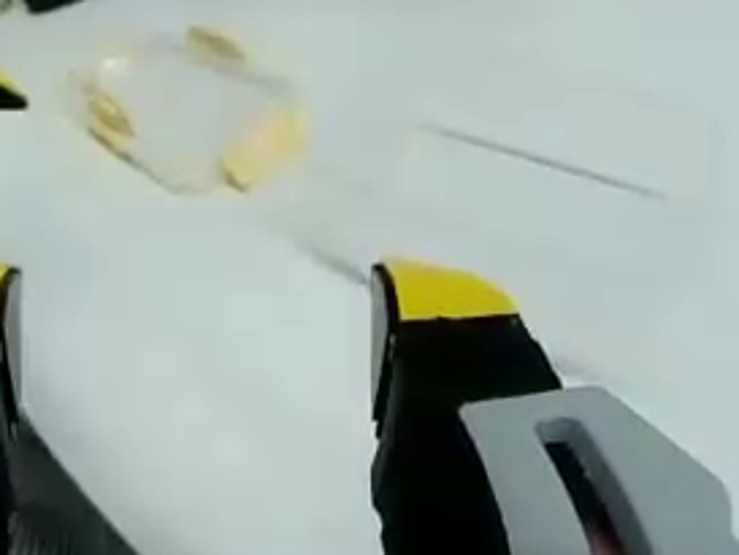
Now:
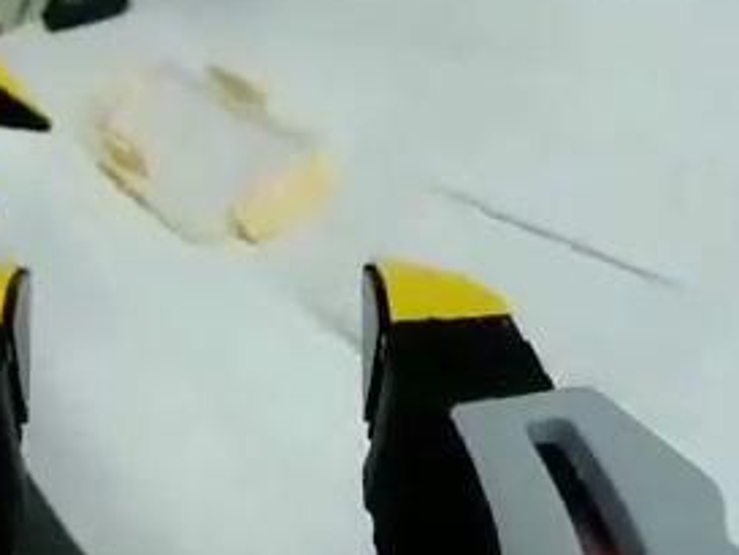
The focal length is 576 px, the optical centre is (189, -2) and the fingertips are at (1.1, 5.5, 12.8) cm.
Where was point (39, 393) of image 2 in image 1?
[30, 383]
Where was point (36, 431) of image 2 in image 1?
[35, 401]
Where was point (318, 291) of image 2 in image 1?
[310, 230]
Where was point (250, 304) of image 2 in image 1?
[239, 250]
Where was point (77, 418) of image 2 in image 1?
[70, 401]
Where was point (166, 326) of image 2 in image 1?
[159, 277]
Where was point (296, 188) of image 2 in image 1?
[281, 136]
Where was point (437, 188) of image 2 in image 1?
[422, 125]
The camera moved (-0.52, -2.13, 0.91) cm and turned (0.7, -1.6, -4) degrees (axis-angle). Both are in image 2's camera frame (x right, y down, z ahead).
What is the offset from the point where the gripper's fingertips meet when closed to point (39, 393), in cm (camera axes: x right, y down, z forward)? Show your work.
Match in image 1: (30, 383)
Lens distortion: too large to triangulate
Depth by eye ≈ 21.6 cm
Right of the camera ≈ -7.0 cm
Down from the camera ≈ 18.5 cm
Offset = (right, down, depth) − fingertips = (-7.0, 18.5, 21.6) − (1.1, 5.5, 12.8) = (-8.1, 13.0, 8.8) cm
Is that point where the fingertips would close? no
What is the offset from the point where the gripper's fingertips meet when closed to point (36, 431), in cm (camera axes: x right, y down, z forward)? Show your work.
Match in image 1: (35, 401)
Lens distortion: too large to triangulate
Depth by eye ≈ 19.6 cm
Right of the camera ≈ -6.8 cm
Down from the camera ≈ 19.3 cm
Offset = (right, down, depth) − fingertips = (-6.8, 19.3, 19.6) − (1.1, 5.5, 12.8) = (-7.9, 13.8, 6.8) cm
Is that point where the fingertips would close? no
